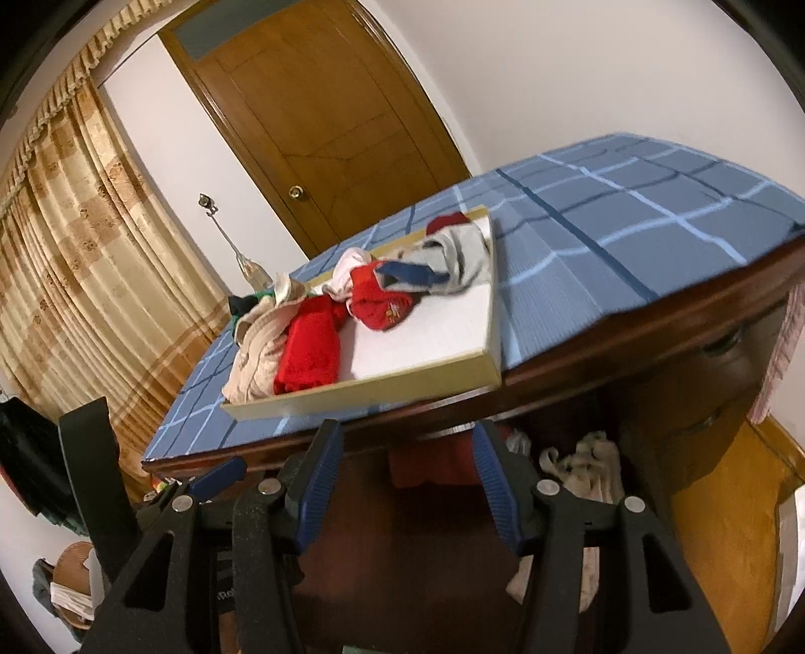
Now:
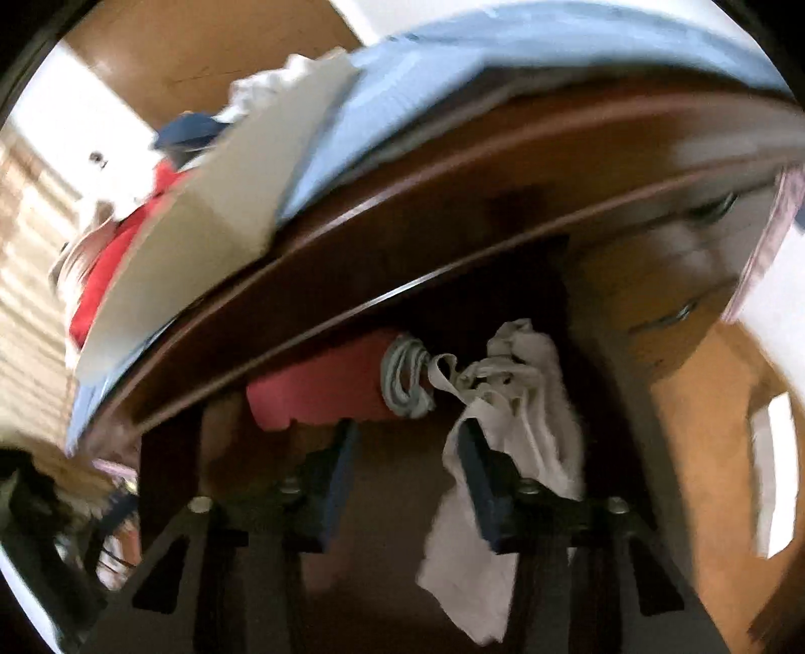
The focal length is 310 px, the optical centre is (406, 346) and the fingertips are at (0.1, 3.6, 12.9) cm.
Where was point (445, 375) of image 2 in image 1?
[551, 462]
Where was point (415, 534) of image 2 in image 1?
[508, 572]
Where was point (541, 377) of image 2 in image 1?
[608, 470]
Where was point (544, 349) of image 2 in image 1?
[612, 452]
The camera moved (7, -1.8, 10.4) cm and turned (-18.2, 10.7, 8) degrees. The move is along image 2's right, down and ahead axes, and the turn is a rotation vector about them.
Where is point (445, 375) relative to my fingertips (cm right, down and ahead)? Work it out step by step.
Match in image 1: (551, 462)
Lens distortion: too large to triangulate
Estimated depth ≈ 18.6 cm
Right of the camera = (x − centre x) × depth ÷ focal length = (445 − 406) × 18.6 ÷ 310 = 2.3 cm
Down from the camera = (y − centre y) × depth ÷ focal length = (375 − 346) × 18.6 ÷ 310 = 1.7 cm
From the fingertips = (right, down, depth) − fingertips = (2.3, 1.7, 18.6) − (0.1, 3.6, 12.9) = (2.2, -1.9, 5.7) cm
Between the fingers? no
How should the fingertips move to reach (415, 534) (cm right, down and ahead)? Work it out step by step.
Match in image 1: (508, 572)
Lens distortion: too large to triangulate
Estimated depth ≈ 17.0 cm
Right of the camera ≈ 0.6 cm
Down from the camera ≈ 11.8 cm
From the fingertips = (right, down, depth) − fingertips = (0.6, 11.8, 17.0) − (0.1, 3.6, 12.9) = (0.5, 8.2, 4.1) cm
Between the fingers? no
